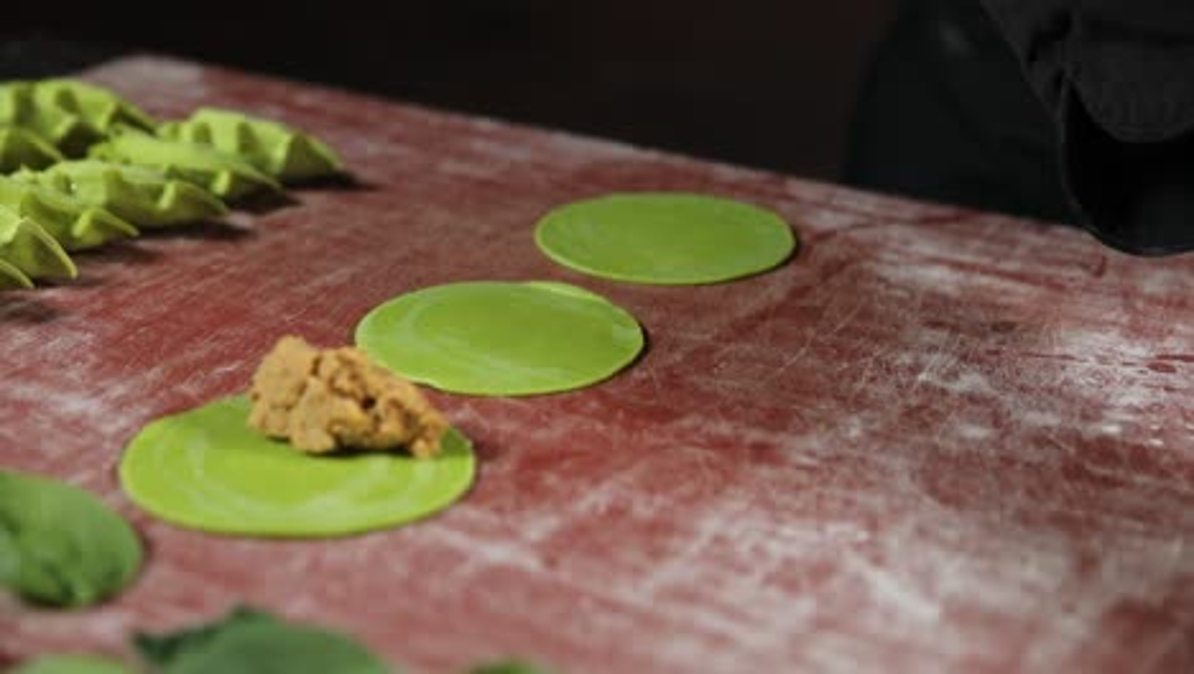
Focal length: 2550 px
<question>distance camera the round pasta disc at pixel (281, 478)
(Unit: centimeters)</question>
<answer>It's roughly 67.5 cm from the lens.</answer>
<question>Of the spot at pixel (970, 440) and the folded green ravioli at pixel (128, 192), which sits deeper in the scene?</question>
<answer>The folded green ravioli at pixel (128, 192) is further.</answer>
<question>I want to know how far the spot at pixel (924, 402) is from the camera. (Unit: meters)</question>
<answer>Somewhere near 0.730 m.</answer>
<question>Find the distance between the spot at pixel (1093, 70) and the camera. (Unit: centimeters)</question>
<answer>Close to 71.3 cm.</answer>
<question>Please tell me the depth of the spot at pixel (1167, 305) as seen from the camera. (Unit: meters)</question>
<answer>It's 0.808 m away.</answer>
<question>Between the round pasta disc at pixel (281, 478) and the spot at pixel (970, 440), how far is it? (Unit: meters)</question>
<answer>I get 0.190 m.</answer>
